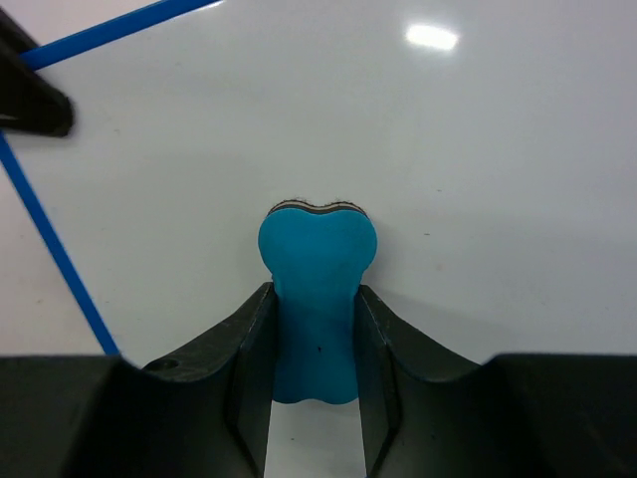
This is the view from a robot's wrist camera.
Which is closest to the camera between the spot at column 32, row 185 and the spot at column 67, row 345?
the spot at column 32, row 185
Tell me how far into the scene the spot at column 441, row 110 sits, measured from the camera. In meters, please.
around 0.135 metres
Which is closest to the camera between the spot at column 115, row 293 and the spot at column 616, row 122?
the spot at column 616, row 122
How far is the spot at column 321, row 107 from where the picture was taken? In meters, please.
around 0.138 metres
